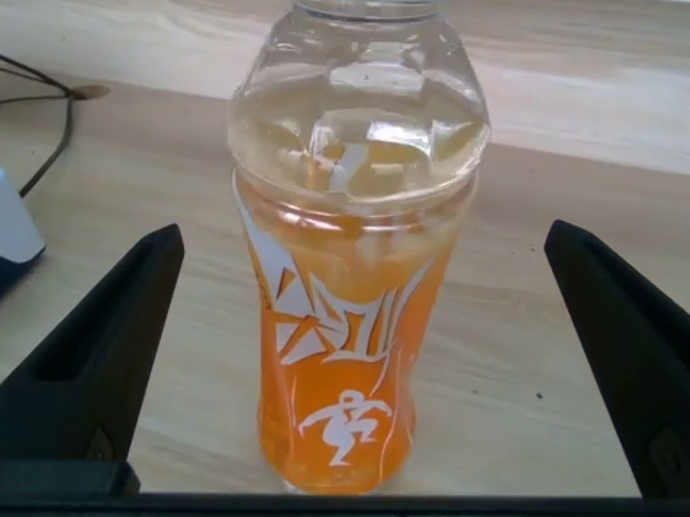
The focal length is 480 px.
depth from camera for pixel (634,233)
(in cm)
36.1 cm

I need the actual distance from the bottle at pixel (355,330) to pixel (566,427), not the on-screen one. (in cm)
16.6 cm

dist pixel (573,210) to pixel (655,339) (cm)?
32.5 cm

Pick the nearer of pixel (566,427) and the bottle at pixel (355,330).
the bottle at pixel (355,330)

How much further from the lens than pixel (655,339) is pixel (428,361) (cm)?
18.1 cm

